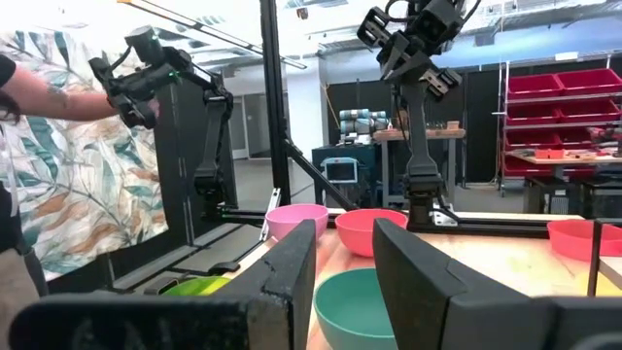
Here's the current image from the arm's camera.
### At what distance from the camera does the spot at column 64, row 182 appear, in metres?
Looks like 2.16 m.

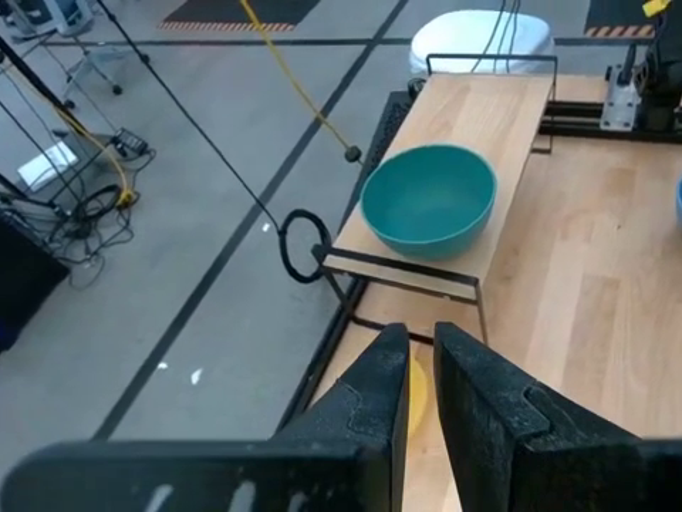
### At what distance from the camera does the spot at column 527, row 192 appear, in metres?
Looks like 0.73 m.

